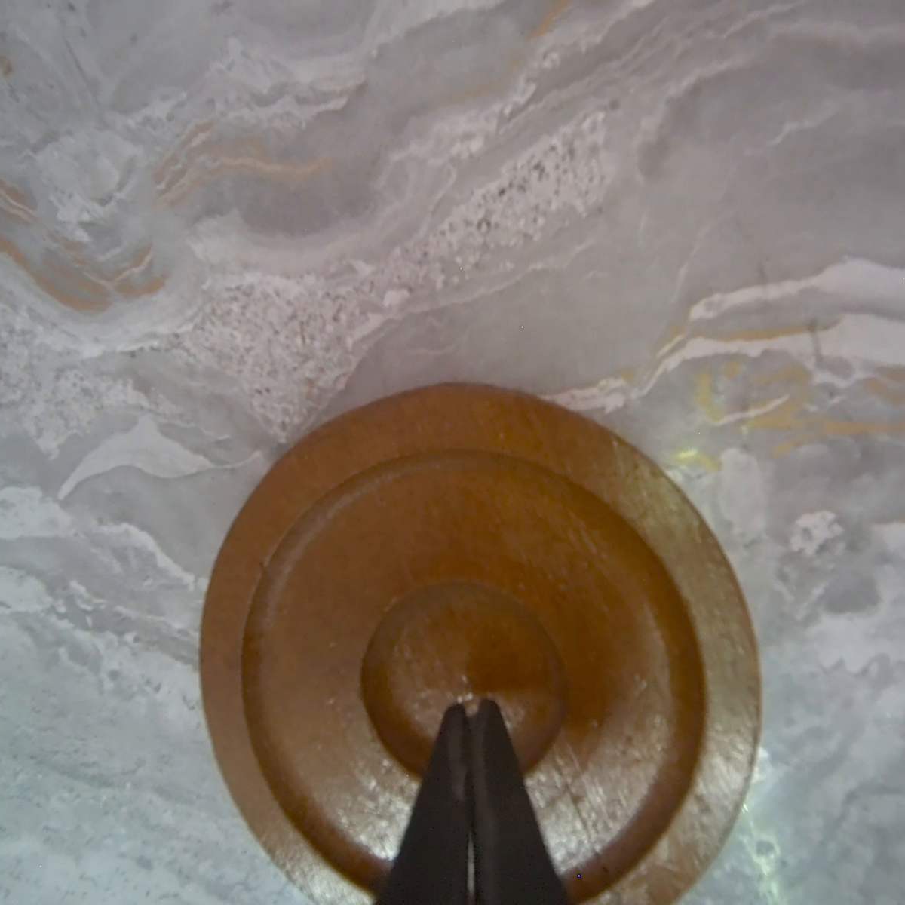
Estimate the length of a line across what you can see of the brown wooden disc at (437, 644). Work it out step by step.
Real span ≈ 10.7 cm
Endpoints: (201, 646), (754, 642)
Span in the image = √((754 − 201)² + (646 − 642)²) = 553 px
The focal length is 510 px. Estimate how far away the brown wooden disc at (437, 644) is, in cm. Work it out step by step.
Distance from the camera = focal length × real span / span in the image = 510 × 10.7 / 553 = 9.9 cm
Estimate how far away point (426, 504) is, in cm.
9.9
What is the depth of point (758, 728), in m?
0.094
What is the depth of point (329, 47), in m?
0.102
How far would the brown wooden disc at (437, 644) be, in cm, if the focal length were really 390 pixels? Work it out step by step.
Distance from the camera = focal length × real span / span in the image = 390 × 10.7 / 553 = 7.5 cm
